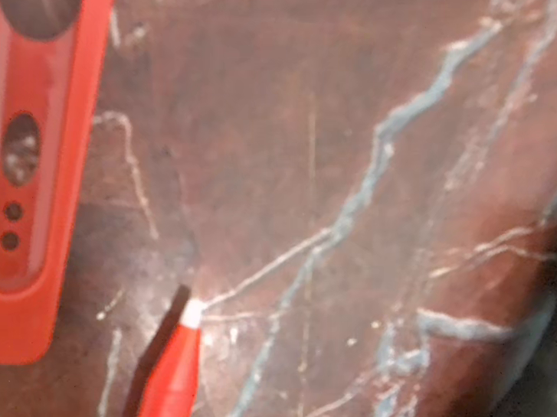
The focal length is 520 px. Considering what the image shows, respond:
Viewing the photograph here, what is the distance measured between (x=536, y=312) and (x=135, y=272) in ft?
0.265

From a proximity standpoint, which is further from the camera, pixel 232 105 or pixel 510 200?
pixel 510 200

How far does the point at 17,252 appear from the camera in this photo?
0.064 metres

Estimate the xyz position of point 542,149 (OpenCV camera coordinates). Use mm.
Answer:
(42, -8, 107)

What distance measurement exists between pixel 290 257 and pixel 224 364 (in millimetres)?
20

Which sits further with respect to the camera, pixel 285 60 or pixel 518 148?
pixel 518 148

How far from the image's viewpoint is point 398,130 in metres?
0.092

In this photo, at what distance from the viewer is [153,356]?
81 mm

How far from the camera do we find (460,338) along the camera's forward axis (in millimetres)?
111

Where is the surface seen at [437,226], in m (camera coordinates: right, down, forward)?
(0.025, 0.004, 0.101)

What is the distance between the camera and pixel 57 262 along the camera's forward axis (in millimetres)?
67

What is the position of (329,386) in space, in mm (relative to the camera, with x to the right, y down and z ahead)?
(9, 31, 99)

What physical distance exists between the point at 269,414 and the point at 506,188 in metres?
0.054

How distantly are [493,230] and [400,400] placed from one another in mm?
33

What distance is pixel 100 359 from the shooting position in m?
0.077

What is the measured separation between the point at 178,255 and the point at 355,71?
3.6 cm

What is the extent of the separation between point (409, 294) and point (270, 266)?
28 millimetres

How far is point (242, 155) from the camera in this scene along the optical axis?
81mm

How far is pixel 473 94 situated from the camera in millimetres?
97

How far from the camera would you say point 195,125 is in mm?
76
